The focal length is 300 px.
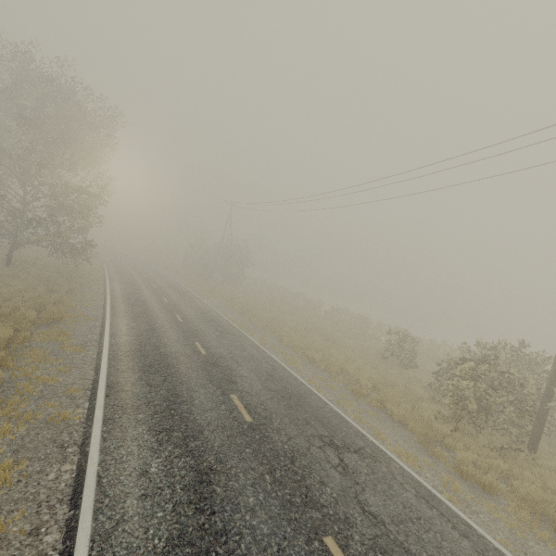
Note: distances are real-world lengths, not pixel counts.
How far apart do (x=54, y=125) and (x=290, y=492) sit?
2350 centimetres

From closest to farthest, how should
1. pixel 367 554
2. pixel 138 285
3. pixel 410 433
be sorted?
pixel 367 554, pixel 410 433, pixel 138 285

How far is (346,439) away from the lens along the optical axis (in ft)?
27.5

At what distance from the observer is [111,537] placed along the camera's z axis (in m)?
4.35

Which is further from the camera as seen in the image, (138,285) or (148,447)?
(138,285)

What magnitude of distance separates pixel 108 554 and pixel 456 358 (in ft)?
46.3

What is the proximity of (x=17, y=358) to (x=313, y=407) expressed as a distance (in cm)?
957

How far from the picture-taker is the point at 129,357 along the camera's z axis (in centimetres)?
1067

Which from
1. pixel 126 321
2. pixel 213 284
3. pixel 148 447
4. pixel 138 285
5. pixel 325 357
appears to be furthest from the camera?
pixel 213 284

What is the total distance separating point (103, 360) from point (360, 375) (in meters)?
10.7

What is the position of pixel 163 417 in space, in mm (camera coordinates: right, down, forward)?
(-2892, 3545, 7474)

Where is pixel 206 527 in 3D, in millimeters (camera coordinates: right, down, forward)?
(-1159, 4050, 4755)

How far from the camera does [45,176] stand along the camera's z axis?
19.2m

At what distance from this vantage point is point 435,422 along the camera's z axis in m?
10.5

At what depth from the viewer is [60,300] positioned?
1565 cm

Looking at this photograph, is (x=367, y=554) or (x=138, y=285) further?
(x=138, y=285)

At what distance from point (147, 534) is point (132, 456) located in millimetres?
1822

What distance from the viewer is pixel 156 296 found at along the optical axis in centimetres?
2235

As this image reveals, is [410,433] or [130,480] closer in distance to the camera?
[130,480]

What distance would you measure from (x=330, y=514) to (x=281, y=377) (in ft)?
21.3
